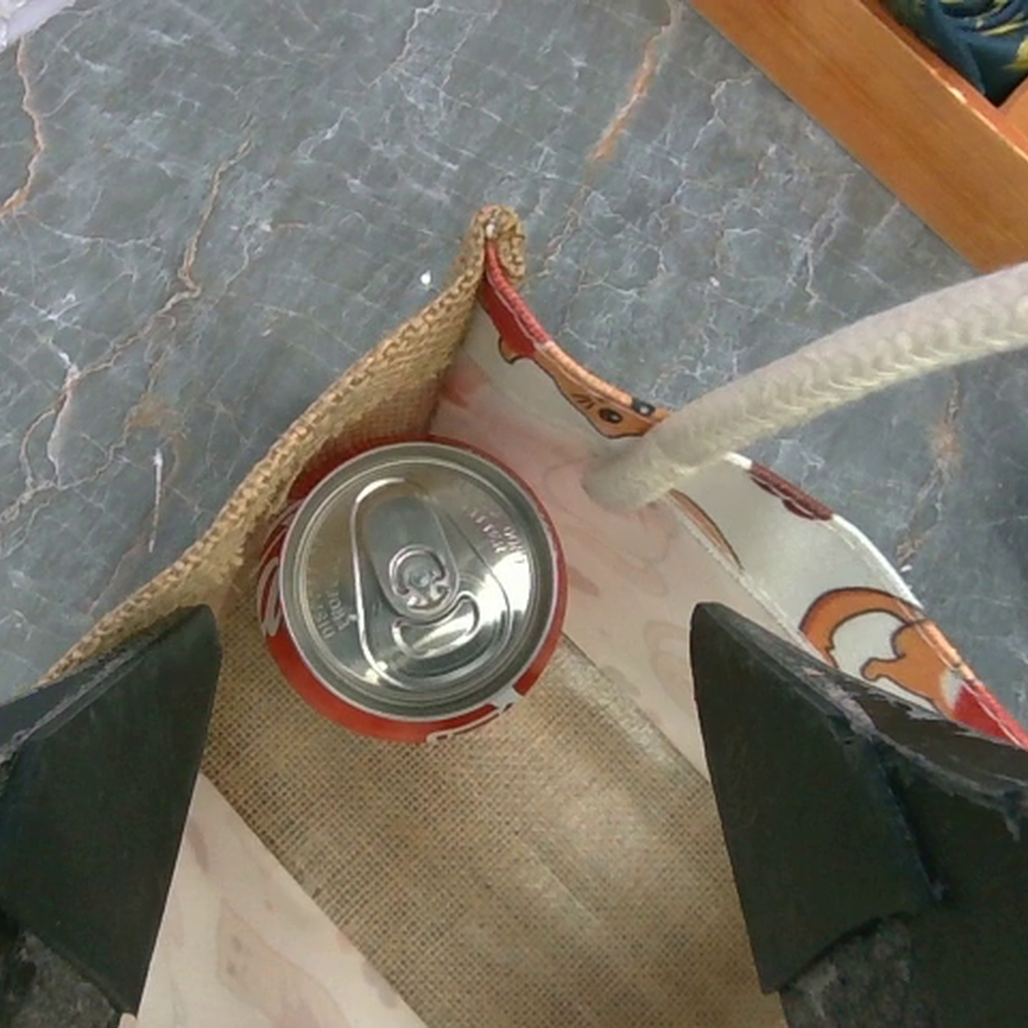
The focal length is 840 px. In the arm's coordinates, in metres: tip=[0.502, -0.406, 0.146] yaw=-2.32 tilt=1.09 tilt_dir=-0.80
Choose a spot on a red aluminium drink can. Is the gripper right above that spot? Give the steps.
Red aluminium drink can: at (410, 568)
Going straight down, the gripper lands at: (443, 625)
Offset right in the picture: about -0.007 m
Offset up in the picture: about 0.010 m
Picture right, in the arm's axes = (cos(yaw), sin(yaw)) = (cos(-2.32), sin(-2.32)) = (-0.681, -0.732)
Picture up, in the arm's axes = (-sin(yaw), cos(yaw)) = (0.732, -0.681)
Move = offset right * picture right + offset up * picture up = -0.007 * (-0.681, -0.732) + 0.010 * (0.732, -0.681) = (0.012, -0.002) m
New position = tip + move = (0.502, -0.406) + (0.012, -0.002) = (0.514, -0.408) m
Length of the move = sqrt(0.012^2 + (-0.002)^2) = 0.012 m
Lined up (within 0.02 m)? 0.012 < 0.02, so yes
